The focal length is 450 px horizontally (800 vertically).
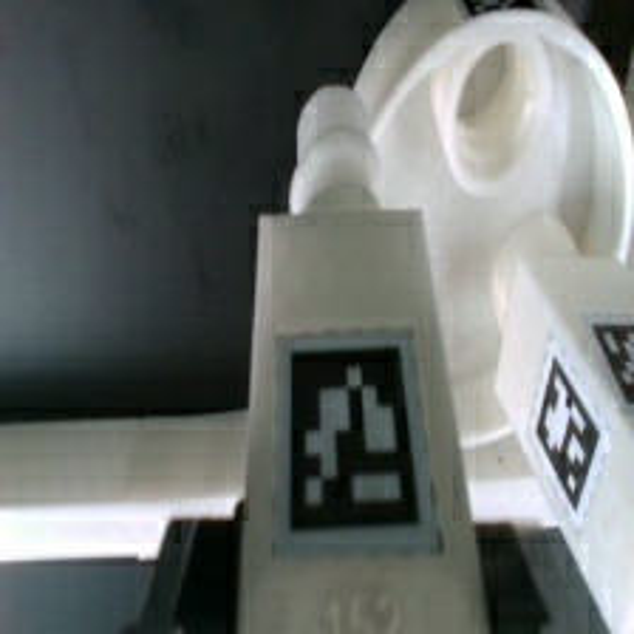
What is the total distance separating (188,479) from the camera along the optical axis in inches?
7.97

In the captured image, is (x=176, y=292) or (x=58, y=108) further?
(x=176, y=292)

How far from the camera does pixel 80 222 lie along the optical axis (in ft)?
0.603

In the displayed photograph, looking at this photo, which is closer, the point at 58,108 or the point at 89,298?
the point at 58,108

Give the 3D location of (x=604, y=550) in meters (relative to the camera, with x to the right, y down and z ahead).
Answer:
(0.086, 0.041, 0.136)

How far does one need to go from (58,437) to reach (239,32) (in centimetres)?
14.4

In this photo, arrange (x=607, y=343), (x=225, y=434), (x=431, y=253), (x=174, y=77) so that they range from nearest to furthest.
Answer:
(x=607, y=343), (x=174, y=77), (x=431, y=253), (x=225, y=434)

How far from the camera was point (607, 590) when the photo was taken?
0.135 metres

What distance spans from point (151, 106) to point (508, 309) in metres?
0.143

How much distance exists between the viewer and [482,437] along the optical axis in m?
0.201

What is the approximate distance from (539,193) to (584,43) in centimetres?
4.3

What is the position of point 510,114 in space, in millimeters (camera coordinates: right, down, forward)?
(68, -40, 161)

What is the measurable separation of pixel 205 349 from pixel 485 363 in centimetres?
12.9

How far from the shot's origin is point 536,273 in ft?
0.527

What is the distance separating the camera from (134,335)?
203 mm

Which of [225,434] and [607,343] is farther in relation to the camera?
[225,434]

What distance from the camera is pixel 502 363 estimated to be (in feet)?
0.585

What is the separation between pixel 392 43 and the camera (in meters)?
0.154

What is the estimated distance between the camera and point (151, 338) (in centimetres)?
20.4

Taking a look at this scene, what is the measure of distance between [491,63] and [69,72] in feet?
0.498

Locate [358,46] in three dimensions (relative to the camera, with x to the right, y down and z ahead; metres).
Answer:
(0.013, -0.054, 0.162)

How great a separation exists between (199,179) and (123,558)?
5.83 inches

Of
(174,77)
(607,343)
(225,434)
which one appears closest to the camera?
(607,343)
